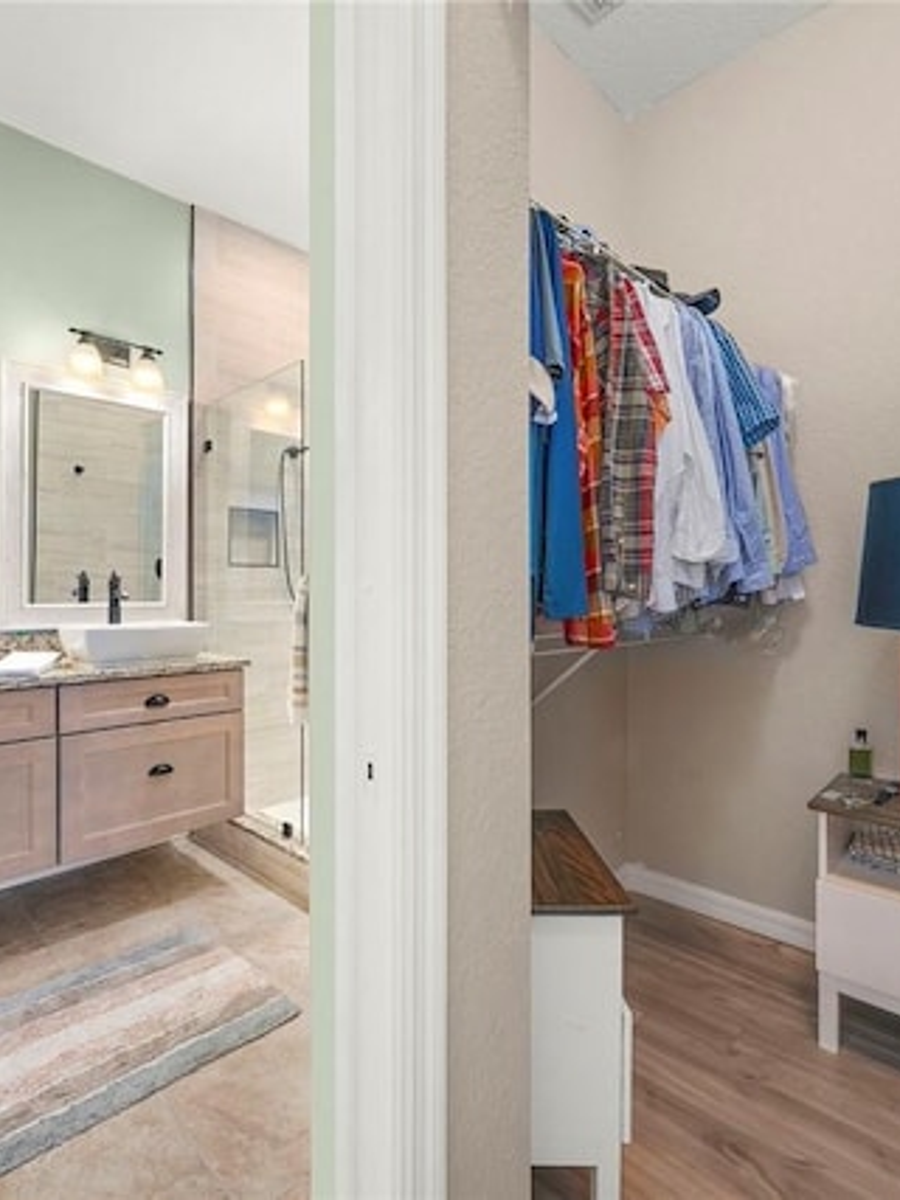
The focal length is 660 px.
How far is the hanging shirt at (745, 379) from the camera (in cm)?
156.4
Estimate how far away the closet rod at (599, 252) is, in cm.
127.2
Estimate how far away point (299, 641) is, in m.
1.559
